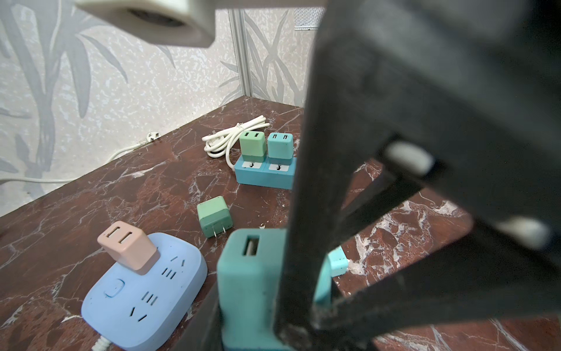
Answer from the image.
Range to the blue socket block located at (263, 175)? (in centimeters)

33.7 centimeters.

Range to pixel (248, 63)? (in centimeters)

70.2 centimeters.

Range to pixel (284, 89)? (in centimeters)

68.2 centimeters.

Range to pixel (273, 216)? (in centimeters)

30.2 centimeters.

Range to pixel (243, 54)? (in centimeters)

67.6 centimeters.

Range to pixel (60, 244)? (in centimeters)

28.5 centimeters.

